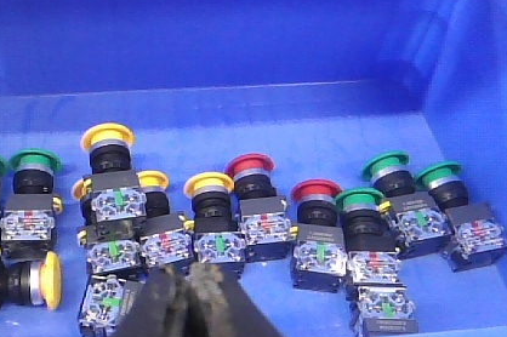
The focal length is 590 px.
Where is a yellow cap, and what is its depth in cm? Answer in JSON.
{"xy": [108, 130], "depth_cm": 42.6}
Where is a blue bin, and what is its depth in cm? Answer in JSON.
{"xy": [322, 39], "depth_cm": 50.9}
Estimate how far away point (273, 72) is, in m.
0.534
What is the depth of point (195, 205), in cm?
43.9
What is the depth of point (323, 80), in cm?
54.9
